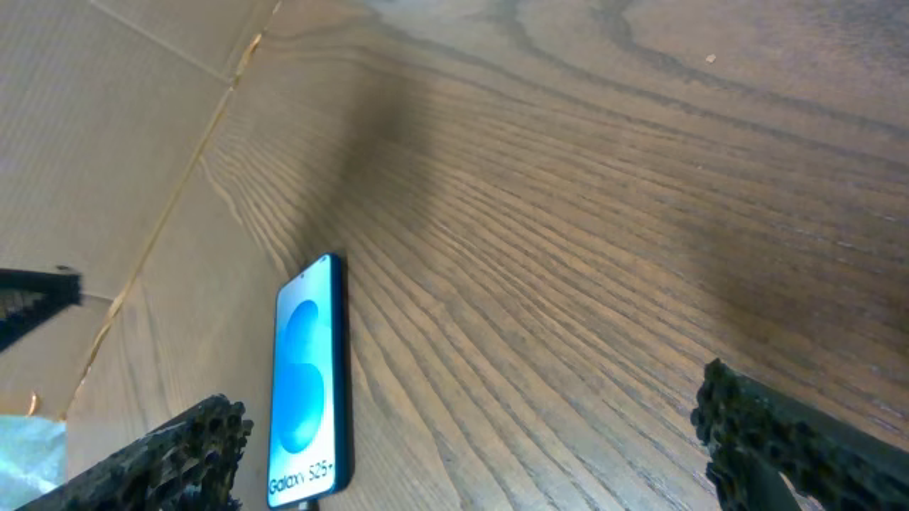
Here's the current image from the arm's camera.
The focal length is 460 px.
If we only count the gripper's forward direction, how far is the phone @ [310, 463] from the fingertips?
=> 0.12 metres
Teleop question: on the wrist feed, do I drive up or down to aim at the phone @ [310, 463]?
=> down
Left or right: where is the phone @ [310, 463] relative to the jaws?
=> left
